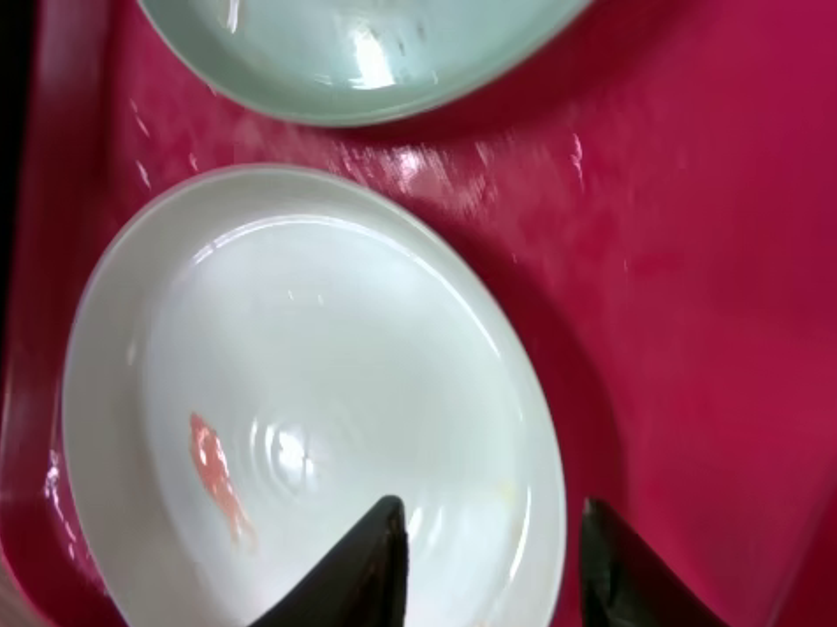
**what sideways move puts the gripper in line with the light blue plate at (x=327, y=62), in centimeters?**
Probably 5.2 centimeters to the left.

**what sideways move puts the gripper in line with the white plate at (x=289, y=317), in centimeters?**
Probably 6.7 centimeters to the left.

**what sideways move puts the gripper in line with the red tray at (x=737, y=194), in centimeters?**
Probably 6.0 centimeters to the right.

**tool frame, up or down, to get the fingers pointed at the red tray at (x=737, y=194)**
The gripper should go up.

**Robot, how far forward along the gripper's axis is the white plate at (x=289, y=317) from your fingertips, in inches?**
The white plate at (x=289, y=317) is 3.8 inches ahead.

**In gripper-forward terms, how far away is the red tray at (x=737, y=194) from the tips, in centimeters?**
Approximately 6.9 centimeters.

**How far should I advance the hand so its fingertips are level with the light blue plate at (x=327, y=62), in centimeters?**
Estimated 12.0 centimeters.

